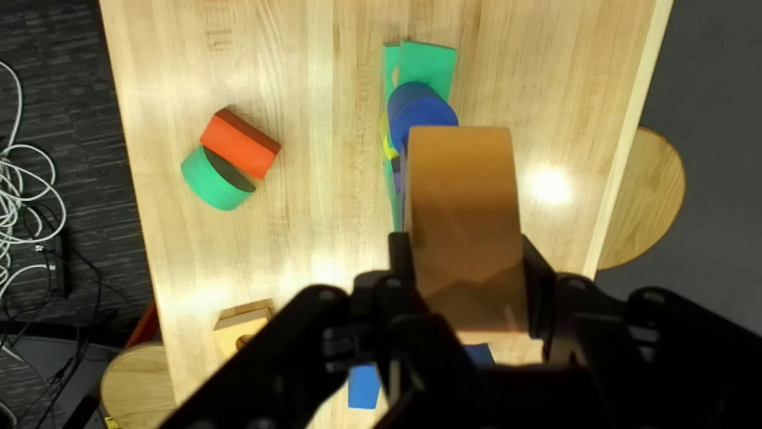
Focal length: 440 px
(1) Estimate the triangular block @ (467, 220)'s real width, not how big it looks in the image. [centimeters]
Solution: 4.0cm.
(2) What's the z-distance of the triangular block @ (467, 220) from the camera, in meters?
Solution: 0.155m.
